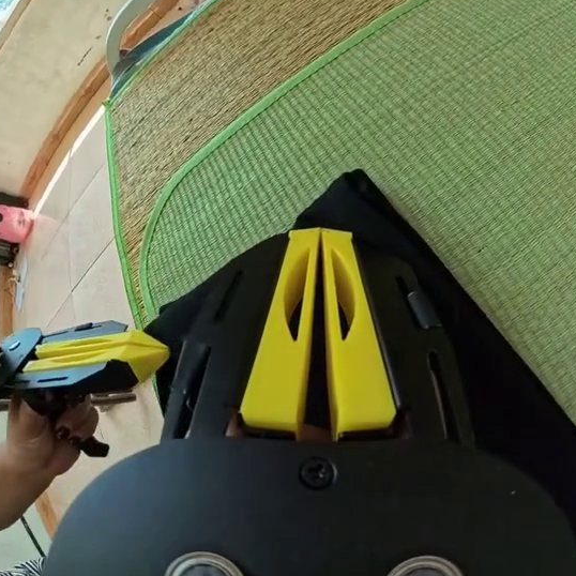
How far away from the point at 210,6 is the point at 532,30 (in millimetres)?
502

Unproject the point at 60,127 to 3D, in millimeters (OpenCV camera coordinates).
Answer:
(-2127, -1334, 2056)

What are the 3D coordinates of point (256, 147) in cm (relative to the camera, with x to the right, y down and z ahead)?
(-3.3, -13.3, 26.6)

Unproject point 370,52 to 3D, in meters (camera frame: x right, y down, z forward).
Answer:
(0.075, -0.221, 0.221)

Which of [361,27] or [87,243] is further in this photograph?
[87,243]

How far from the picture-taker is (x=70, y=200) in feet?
5.950

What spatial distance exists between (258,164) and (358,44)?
161mm

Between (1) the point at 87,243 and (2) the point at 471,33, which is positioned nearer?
(2) the point at 471,33

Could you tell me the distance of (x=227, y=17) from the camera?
34.3 cm

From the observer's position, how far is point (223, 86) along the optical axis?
12.36 inches

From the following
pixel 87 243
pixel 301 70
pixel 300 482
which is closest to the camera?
pixel 300 482

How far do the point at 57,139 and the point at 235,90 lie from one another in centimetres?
300.0

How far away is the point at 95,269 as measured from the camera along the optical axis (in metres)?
1.466

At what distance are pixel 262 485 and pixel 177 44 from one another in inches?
23.26

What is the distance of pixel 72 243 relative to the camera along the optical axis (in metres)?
1.687

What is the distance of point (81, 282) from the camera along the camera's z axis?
1552 mm

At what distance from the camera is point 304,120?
244 mm

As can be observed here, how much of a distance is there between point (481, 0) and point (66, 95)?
3083 mm

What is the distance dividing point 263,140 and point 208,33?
29.0 centimetres

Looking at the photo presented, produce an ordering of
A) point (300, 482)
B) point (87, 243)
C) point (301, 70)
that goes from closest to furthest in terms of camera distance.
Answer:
point (300, 482) < point (301, 70) < point (87, 243)

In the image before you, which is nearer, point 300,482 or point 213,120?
point 300,482

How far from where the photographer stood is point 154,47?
0.418 metres

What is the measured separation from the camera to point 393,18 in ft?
0.694
